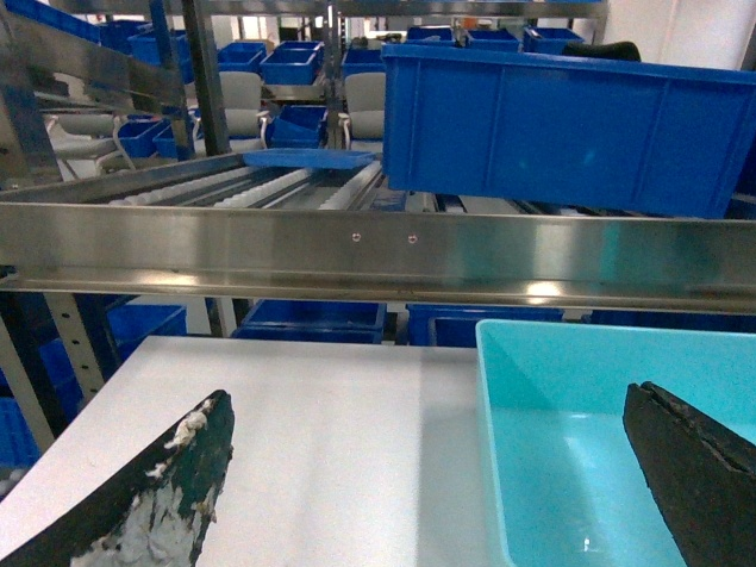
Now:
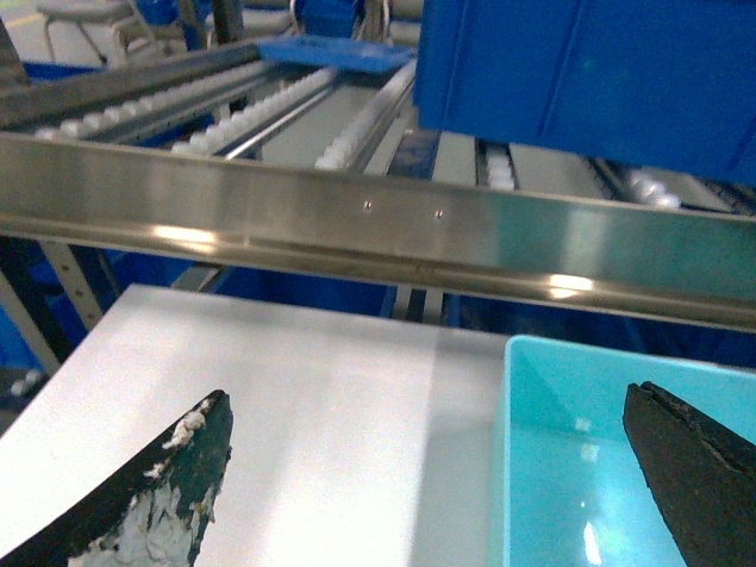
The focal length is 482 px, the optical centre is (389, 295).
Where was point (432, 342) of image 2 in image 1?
[418, 357]
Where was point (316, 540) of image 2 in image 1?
[333, 508]
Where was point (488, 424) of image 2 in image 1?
[473, 410]
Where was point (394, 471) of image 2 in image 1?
[396, 451]
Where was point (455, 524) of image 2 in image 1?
[453, 485]
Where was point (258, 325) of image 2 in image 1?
[264, 357]
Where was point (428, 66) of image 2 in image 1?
[391, 140]
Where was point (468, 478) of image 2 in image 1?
[460, 451]
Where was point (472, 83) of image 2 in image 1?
[427, 150]
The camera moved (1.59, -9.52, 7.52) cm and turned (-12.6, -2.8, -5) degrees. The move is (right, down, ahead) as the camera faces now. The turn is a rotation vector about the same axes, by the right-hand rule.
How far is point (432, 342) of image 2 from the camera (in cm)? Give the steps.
Same point in image 1: (418, 357)
Lens distortion: small
Without the rotation = (418, 357) rotated by (12.6, 2.8, 5) degrees = (441, 254)
Parallax in y = 254 - 342 = -88 px
Pixels from centre = 254 - 295 = -41 px
Depth = (focal length * move down - pixels from centre * move ahead) / parallax = (482 * (-9.52) - (-41) * 7.52) / (-88) = (-4588.64 - (-308.32)) / (-88) = -4280.32 / (-88) = 48.6 cm
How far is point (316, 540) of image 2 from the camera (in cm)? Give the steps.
Same point in image 1: (333, 508)
Lens distortion: small
Without the rotation = (333, 508) rotated by (12.6, 2.8, 5) degrees = (347, 386)
Parallax in y = 386 - 540 = -154 px
Pixels from centre = 386 - 295 = 91 px
Depth = (focal length * move down - pixels from centre * move ahead) / parallax = (482 * (-9.52) - 91 * 7.52) / (-154) = (-4588.64 - 684.32) / (-154) = -5272.96 / (-154) = 34.2 cm
